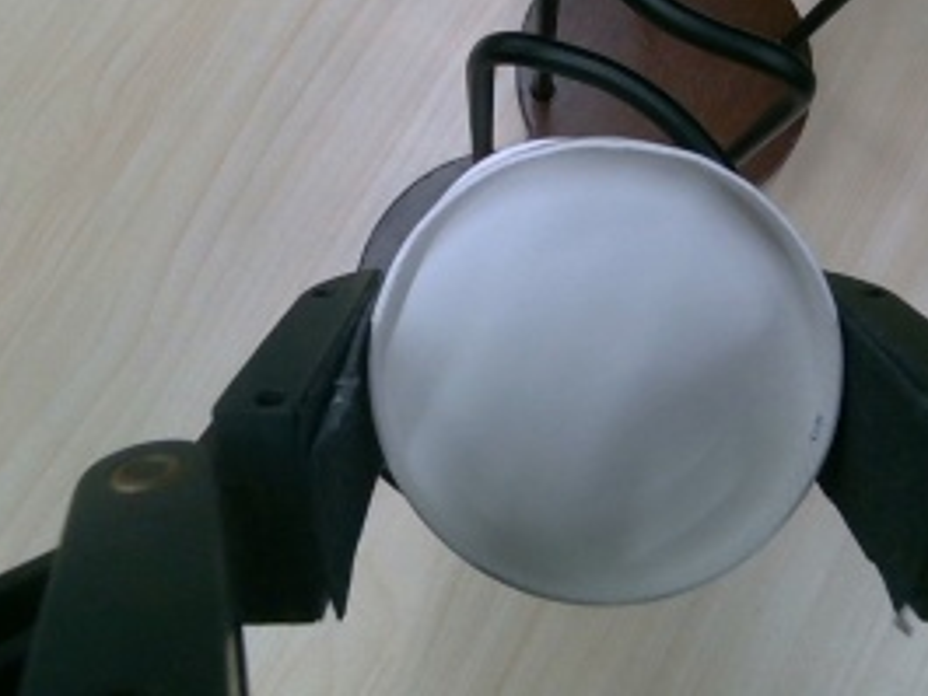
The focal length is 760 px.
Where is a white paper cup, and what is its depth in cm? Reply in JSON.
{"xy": [607, 351], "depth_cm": 8.5}
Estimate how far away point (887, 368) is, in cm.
7.9
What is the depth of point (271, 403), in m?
0.07
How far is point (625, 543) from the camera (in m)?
0.08
